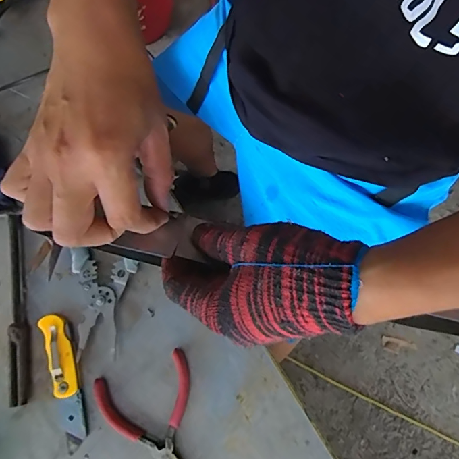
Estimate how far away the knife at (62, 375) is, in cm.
45.1
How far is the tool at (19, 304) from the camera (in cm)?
47.5
